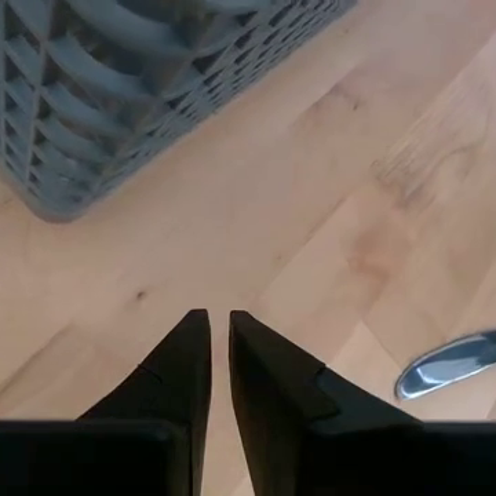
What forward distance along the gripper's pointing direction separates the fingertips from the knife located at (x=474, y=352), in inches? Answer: 4.3 in
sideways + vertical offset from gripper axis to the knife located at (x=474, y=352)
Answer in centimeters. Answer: right: 14.5 cm, down: 7.6 cm
